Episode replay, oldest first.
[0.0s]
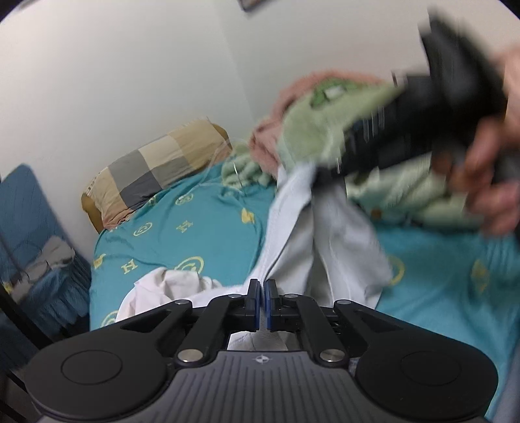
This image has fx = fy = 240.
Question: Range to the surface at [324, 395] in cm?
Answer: About 4.4 cm

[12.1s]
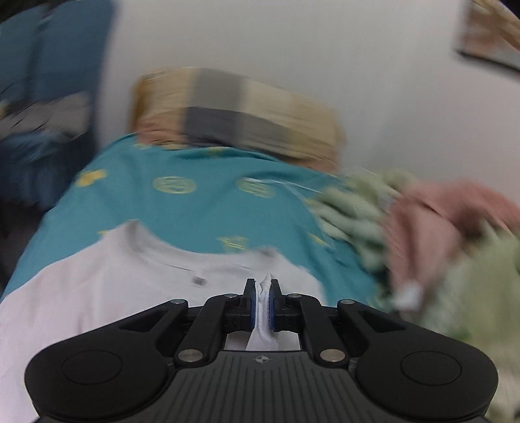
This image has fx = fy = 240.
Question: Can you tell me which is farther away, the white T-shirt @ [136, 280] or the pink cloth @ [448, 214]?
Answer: The pink cloth

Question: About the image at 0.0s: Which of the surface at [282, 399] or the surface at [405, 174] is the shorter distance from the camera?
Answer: The surface at [282, 399]

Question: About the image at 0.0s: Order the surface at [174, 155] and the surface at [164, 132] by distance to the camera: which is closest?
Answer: The surface at [174, 155]

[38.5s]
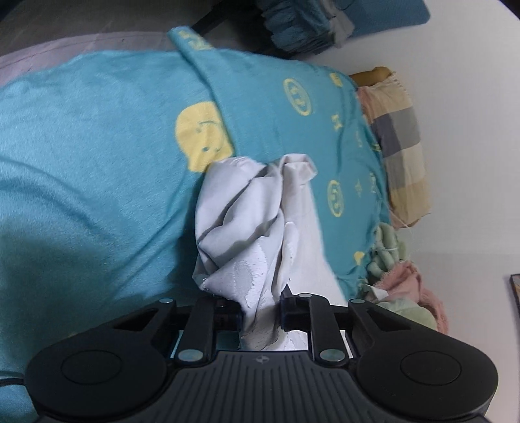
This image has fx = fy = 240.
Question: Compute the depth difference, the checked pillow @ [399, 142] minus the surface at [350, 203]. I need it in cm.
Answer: About 32.8 cm

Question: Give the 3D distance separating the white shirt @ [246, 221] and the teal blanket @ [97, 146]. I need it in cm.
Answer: About 11.2 cm

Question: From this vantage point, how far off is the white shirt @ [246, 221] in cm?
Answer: About 14.1 cm

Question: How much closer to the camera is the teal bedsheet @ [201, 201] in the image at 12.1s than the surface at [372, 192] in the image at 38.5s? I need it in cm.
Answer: 39.6 cm

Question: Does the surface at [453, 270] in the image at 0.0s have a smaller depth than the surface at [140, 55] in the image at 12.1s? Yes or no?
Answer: Yes

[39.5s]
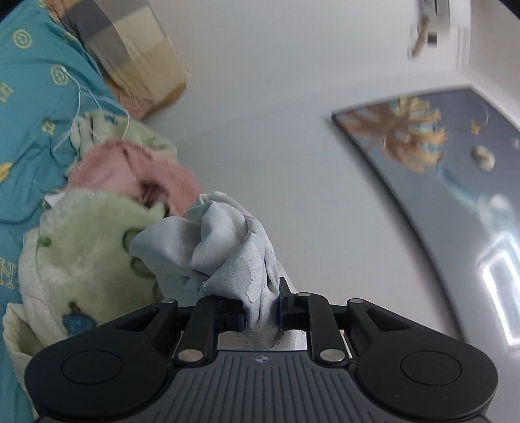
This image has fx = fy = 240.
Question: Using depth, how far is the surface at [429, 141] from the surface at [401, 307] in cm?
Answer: About 67.3 cm

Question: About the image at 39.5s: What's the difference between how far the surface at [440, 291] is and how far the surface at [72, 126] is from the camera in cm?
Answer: About 7.4 cm

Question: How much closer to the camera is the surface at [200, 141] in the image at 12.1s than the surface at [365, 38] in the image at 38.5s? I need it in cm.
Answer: 32.0 cm

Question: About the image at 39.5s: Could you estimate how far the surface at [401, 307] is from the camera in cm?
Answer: About 55.2 cm

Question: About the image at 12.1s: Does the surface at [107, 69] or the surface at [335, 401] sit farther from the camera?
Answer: The surface at [107, 69]

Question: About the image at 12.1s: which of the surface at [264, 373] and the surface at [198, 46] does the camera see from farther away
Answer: The surface at [198, 46]

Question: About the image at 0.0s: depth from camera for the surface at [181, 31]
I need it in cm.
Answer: About 100.3 cm

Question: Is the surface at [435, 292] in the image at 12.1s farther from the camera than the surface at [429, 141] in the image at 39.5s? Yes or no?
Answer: No

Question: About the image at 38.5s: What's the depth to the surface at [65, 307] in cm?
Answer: About 10.0 cm

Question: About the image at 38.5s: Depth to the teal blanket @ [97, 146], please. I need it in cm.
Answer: About 12.6 cm

